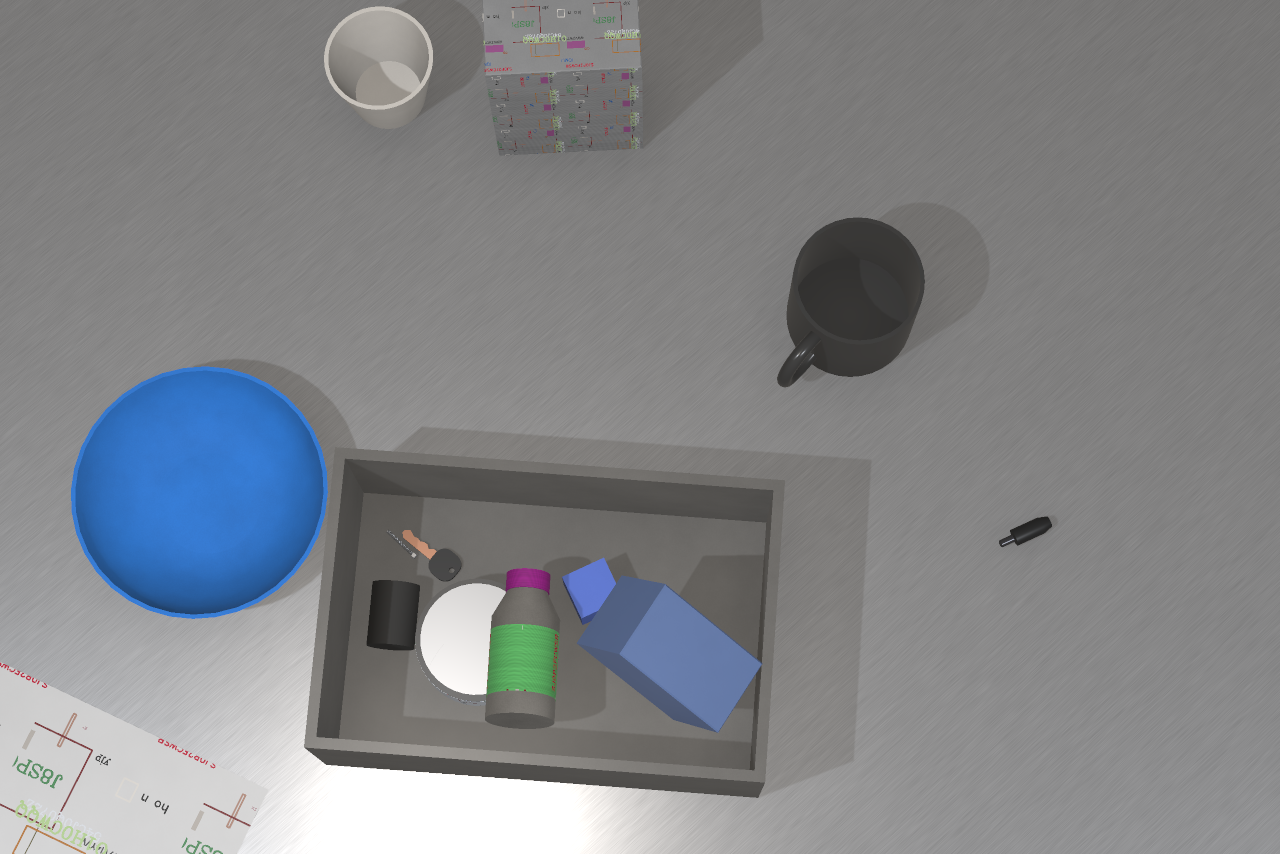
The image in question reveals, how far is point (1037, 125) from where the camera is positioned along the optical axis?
1.95 metres

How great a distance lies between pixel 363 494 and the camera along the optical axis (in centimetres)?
188.8

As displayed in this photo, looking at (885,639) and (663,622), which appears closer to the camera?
(663,622)

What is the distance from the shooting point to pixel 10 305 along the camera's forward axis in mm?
1923

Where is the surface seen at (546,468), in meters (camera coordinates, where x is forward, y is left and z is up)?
(1.772, 0.062, -0.028)

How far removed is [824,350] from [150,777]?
55.3 centimetres

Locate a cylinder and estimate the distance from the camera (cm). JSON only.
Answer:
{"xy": [393, 615], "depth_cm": 183.6}

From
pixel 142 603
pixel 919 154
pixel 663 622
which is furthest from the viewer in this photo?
pixel 919 154

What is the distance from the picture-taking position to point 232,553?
187.8 cm

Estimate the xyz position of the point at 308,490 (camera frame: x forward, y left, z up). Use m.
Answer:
(1.869, 0.232, -0.044)

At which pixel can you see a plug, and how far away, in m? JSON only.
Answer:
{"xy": [1027, 531], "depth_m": 1.870}

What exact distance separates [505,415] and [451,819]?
0.944ft

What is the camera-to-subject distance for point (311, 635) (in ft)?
6.13

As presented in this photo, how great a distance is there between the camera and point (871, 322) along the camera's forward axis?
1.91m

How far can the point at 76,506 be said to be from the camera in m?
1.84

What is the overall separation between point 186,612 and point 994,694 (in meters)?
0.56

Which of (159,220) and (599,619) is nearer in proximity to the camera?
(599,619)

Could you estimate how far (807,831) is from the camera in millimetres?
1838

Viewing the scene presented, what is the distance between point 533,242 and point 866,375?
259 millimetres
